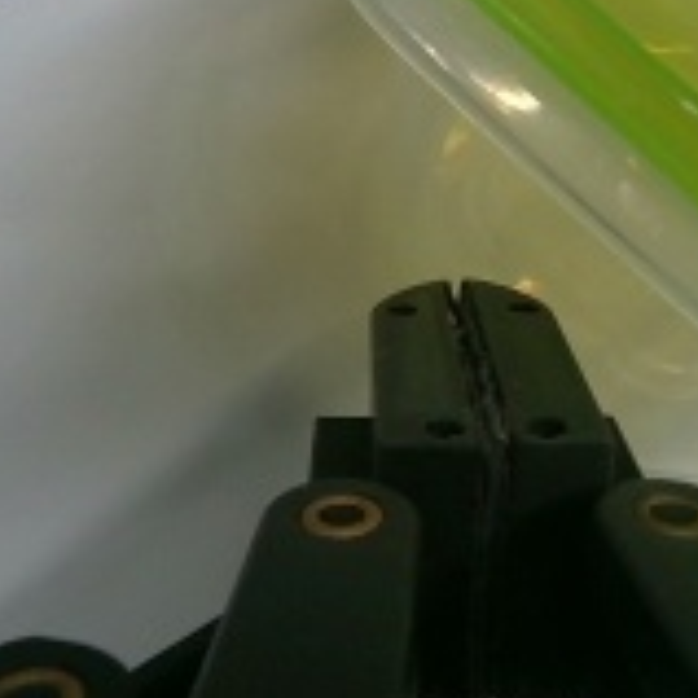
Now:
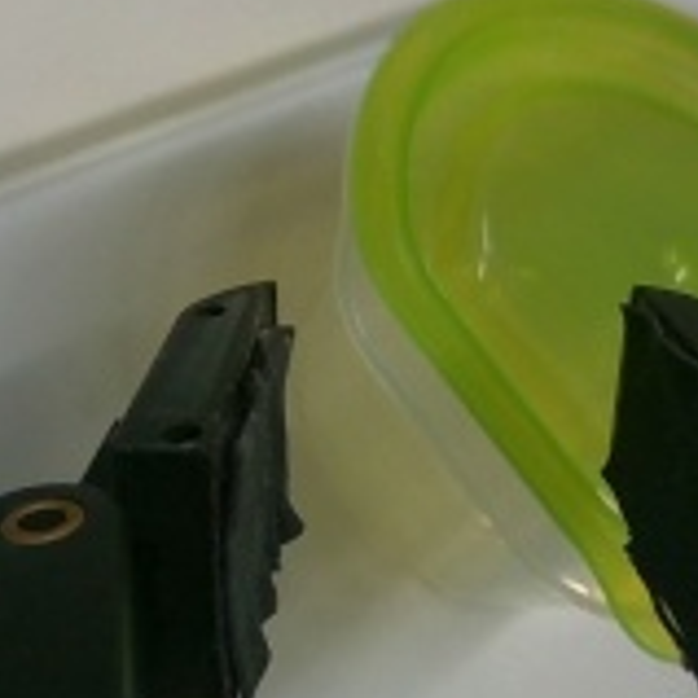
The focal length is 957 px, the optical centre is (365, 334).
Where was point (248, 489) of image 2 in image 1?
on the gripper
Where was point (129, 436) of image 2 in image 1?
on the gripper
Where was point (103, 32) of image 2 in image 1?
out of view
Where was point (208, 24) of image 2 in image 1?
out of view
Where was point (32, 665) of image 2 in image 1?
on the gripper
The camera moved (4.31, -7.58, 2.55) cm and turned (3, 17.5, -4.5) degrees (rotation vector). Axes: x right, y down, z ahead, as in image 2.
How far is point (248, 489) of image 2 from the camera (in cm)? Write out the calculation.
Same point in image 1: it moves with the camera, so can't triangulate
Depth ≈ 8.6 cm
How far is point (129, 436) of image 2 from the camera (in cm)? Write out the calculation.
Same point in image 1: it moves with the camera, so can't triangulate
Depth ≈ 7.7 cm
